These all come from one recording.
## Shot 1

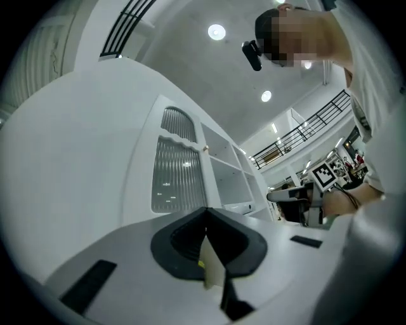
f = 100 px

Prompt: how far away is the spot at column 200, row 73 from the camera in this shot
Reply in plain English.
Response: Looks like 314.4 centimetres.

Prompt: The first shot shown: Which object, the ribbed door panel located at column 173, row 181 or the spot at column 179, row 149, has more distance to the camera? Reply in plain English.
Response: The spot at column 179, row 149 is farther.

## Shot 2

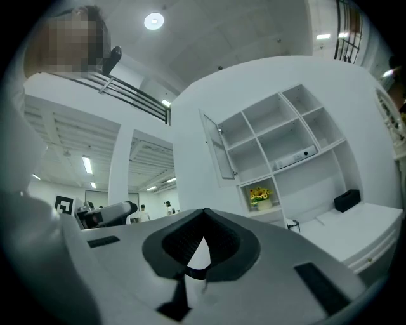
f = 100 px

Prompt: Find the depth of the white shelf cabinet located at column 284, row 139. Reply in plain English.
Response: Depth: 74.6 centimetres.

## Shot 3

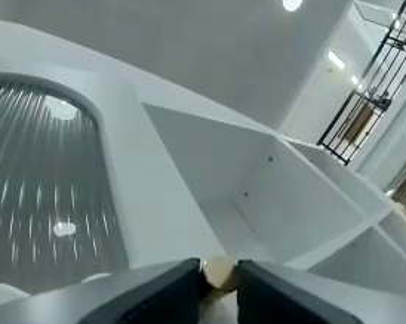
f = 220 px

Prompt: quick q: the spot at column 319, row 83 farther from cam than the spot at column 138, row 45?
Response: yes

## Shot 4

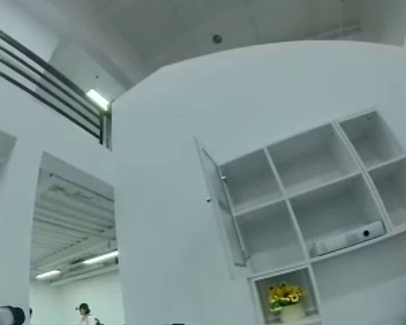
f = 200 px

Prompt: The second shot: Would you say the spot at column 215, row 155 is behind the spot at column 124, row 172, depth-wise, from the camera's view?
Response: no

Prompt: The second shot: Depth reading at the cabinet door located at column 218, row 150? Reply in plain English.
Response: The camera is 69.1 centimetres from the cabinet door located at column 218, row 150.

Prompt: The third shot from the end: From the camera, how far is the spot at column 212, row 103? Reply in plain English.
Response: It's roughly 139.6 centimetres from the lens.

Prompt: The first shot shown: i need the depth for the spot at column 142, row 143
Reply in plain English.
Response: Somewhere near 24.7 centimetres.

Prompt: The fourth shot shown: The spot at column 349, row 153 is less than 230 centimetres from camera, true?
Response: yes

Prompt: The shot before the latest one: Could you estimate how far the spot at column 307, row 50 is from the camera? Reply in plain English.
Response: That's 464.9 centimetres.

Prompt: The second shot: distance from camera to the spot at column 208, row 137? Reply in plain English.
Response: Close to 64.2 centimetres.

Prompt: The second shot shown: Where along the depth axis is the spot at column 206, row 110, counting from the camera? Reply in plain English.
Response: Approximately 143.3 centimetres.

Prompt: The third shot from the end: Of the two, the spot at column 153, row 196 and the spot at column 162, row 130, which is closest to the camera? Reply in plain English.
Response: Closer: the spot at column 162, row 130

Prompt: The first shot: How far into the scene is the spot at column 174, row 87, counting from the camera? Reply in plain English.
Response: The camera is 148.5 centimetres from the spot at column 174, row 87.

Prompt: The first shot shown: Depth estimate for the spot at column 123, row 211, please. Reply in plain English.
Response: 14.0 centimetres or so.

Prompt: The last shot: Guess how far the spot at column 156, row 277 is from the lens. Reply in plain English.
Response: It's roughly 123.7 centimetres from the lens.

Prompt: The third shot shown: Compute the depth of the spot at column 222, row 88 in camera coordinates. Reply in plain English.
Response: Close to 497.8 centimetres.

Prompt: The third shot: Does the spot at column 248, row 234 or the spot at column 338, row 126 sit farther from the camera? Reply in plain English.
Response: That's the spot at column 338, row 126.

